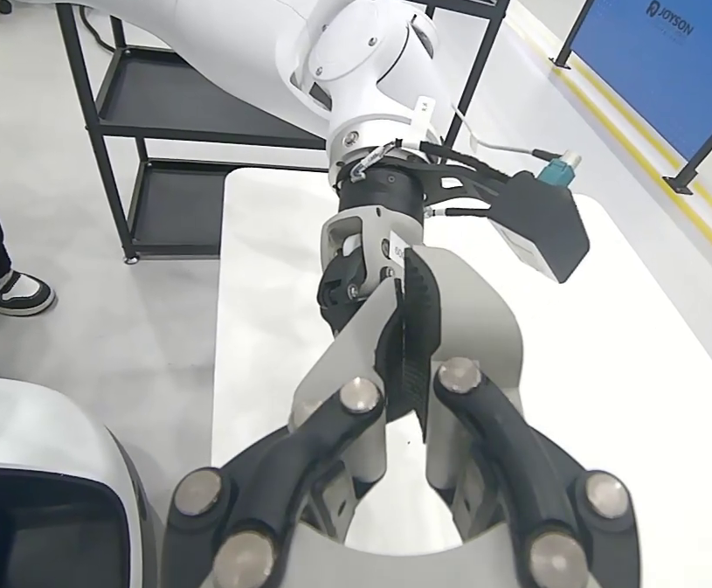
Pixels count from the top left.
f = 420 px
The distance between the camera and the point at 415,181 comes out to 23cm.
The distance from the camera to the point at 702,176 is 153cm.
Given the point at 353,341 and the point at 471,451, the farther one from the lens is the point at 353,341.
